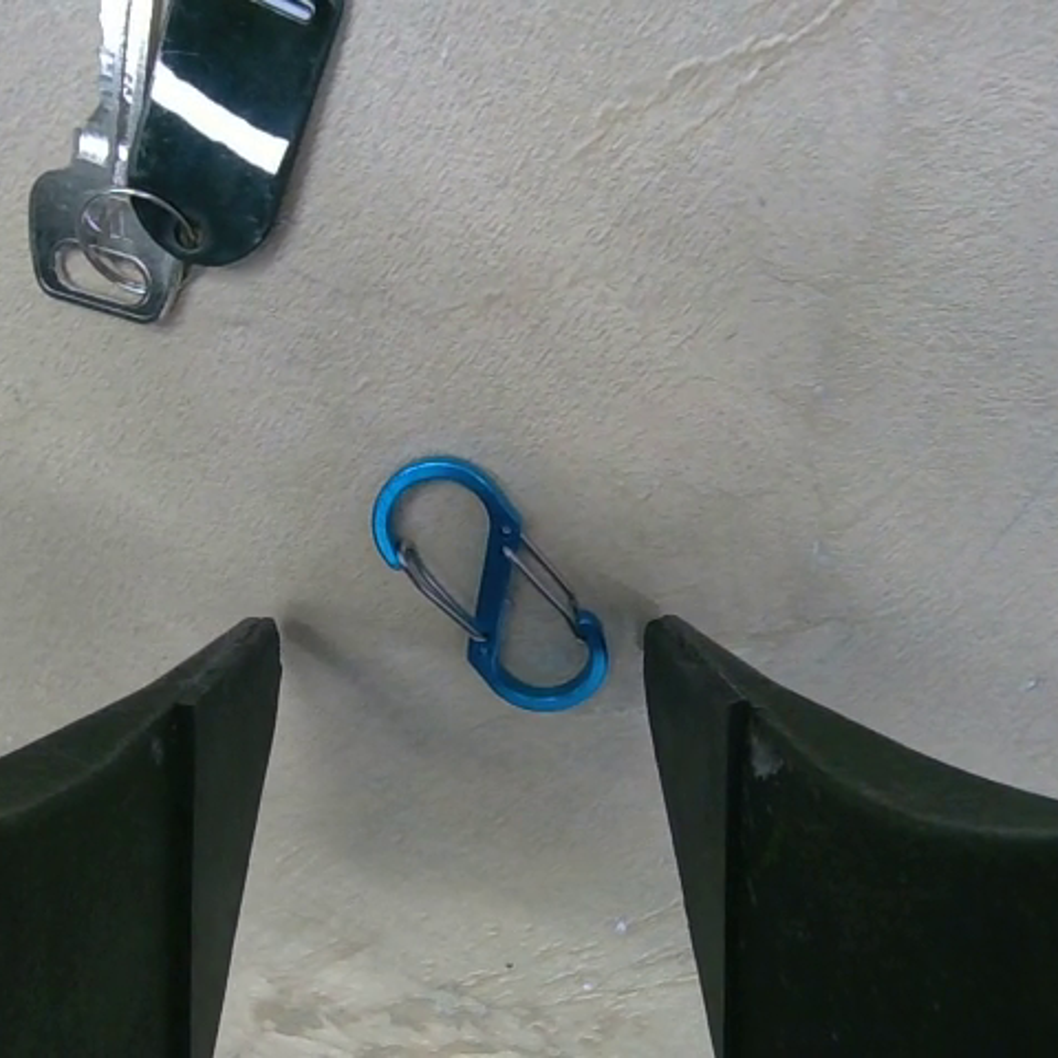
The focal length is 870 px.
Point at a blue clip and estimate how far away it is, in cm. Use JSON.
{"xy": [508, 545], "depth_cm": 14.5}
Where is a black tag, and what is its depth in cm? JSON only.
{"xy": [239, 65], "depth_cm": 11.8}
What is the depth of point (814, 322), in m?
0.128
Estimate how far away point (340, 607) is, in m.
0.156
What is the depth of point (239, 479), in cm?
14.7
